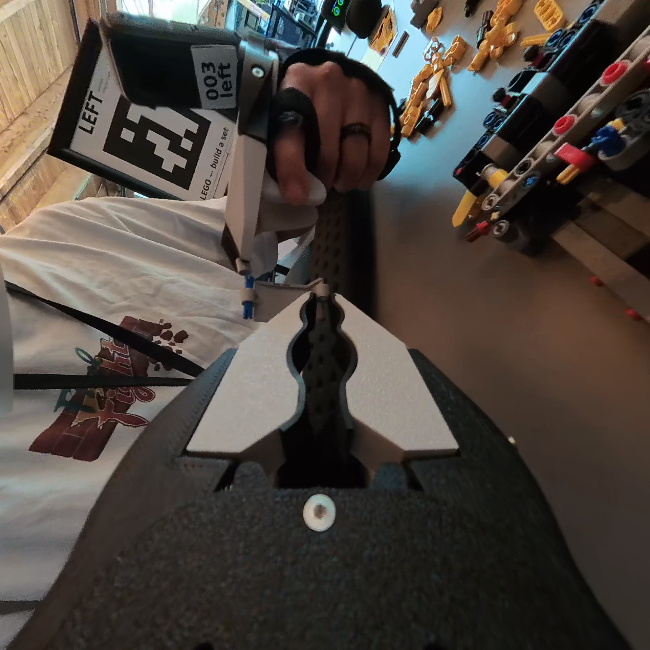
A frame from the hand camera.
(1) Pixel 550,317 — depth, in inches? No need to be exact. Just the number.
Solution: 4
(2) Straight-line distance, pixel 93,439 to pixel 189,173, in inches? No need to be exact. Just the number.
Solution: 21
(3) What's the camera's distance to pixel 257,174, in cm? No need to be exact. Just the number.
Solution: 15
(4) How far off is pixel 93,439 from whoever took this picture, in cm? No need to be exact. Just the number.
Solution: 24
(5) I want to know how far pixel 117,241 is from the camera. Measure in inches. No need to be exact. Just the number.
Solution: 13
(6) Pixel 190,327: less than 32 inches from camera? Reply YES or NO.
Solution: YES
